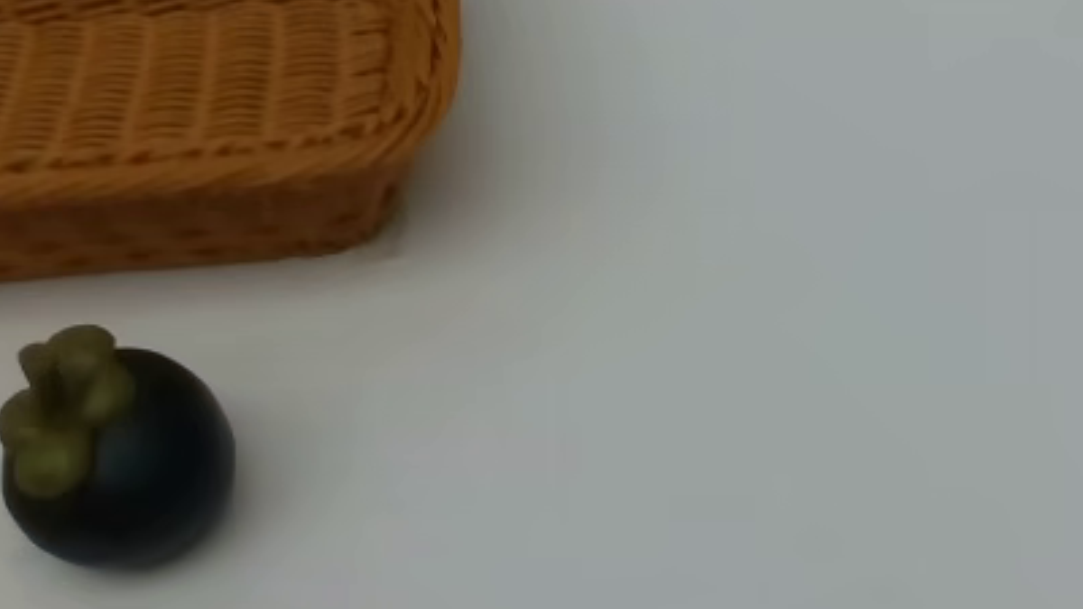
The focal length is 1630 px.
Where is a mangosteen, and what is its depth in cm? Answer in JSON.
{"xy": [112, 458], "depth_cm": 44.2}
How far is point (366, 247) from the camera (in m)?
0.567
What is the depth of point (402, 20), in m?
0.585
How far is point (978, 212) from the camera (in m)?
0.554
